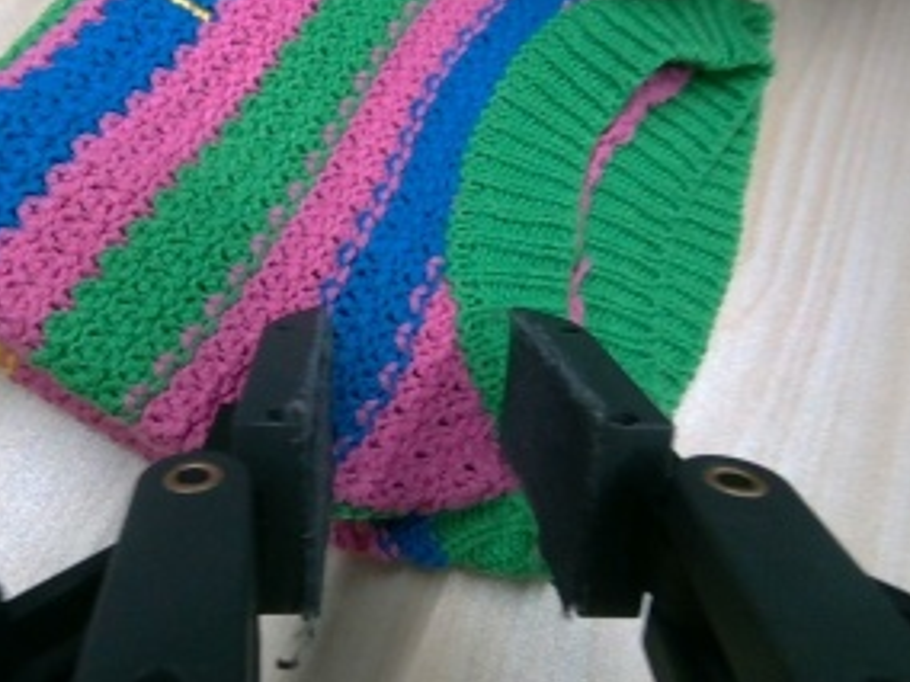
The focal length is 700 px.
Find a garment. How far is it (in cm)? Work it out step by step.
Location: (386, 129)
Opposite edges: (26, 34), (702, 344)
Size in pixels = sqrt((702 - 26)^2 + (344 - 34)^2) = 744 px
Physical size ≈ 13.8 cm
Depth = focal length * physical size / size in pixels = 700 * 13.8 / 744 = 13.0 cm
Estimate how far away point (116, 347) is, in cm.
11.0
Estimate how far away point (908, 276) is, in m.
0.141
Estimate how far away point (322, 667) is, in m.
0.105
